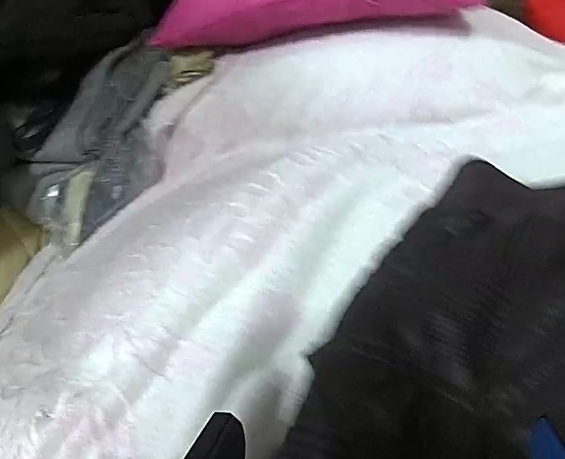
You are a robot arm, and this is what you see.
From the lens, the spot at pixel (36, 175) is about 50.4 cm away.
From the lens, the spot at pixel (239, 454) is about 10.1 cm away.
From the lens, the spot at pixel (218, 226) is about 37.2 cm away.
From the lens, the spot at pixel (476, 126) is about 37.7 cm away.
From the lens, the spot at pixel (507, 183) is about 25.4 cm away.
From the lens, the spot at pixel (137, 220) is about 47.7 cm away.
